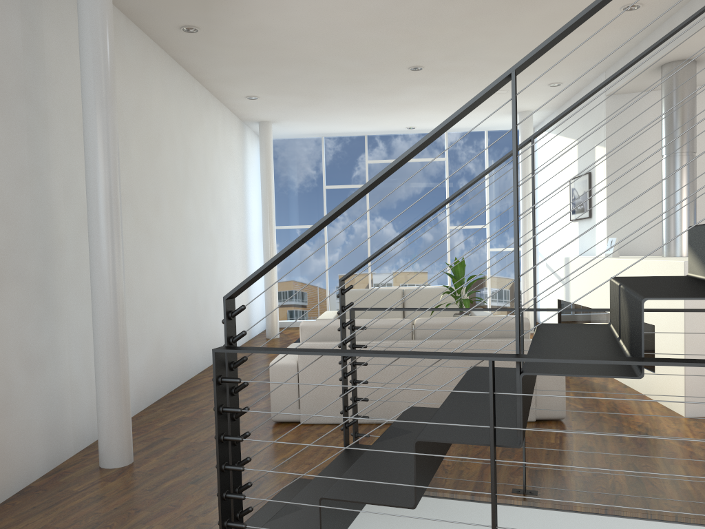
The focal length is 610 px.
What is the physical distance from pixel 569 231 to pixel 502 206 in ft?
5.00

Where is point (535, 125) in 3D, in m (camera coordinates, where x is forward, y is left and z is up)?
(7.34, -2.20, 1.87)

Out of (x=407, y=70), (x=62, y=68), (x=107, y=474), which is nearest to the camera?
(x=107, y=474)

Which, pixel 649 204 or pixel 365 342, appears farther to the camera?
pixel 649 204

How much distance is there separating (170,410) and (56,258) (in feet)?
4.29

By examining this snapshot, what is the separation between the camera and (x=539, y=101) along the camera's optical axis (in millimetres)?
6161

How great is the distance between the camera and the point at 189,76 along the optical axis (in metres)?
4.89

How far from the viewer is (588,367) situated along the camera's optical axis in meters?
1.39

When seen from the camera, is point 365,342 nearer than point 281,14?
Yes

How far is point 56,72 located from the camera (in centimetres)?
288

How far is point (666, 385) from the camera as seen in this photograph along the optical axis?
11.5 ft

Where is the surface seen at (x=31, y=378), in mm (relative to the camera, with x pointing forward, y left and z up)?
(2613, 1375, -419)

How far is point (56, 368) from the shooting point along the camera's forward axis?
281 centimetres

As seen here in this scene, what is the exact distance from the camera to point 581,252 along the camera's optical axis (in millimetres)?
5883

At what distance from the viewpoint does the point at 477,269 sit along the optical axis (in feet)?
25.4

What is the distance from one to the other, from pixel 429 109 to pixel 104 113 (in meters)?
4.29

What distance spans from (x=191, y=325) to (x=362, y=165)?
12.3 ft

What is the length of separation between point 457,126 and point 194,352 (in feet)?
14.0

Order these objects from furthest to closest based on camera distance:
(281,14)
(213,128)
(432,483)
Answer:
(213,128)
(281,14)
(432,483)

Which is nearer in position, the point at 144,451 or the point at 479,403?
the point at 479,403

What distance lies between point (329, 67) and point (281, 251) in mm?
3664

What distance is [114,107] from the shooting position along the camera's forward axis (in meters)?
2.73

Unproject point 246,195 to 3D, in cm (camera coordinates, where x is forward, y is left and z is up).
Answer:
(682, 118, 95)
